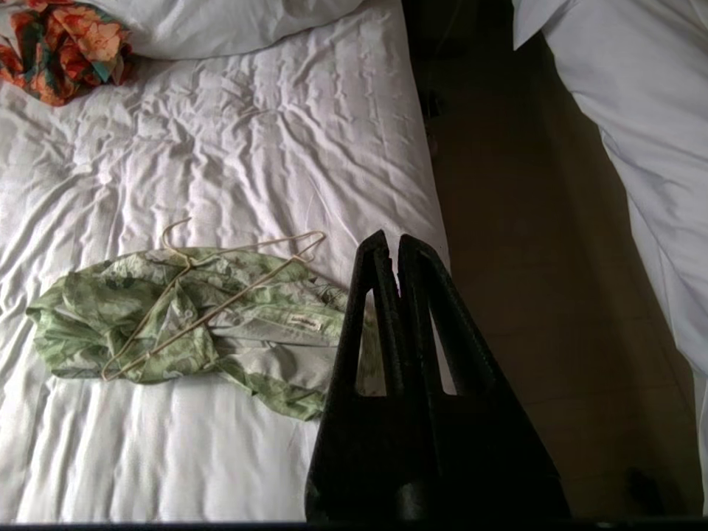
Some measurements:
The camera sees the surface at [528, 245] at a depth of 1593 mm.
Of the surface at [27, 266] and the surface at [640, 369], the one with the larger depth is the surface at [640, 369].
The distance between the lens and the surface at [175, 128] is 994 mm.
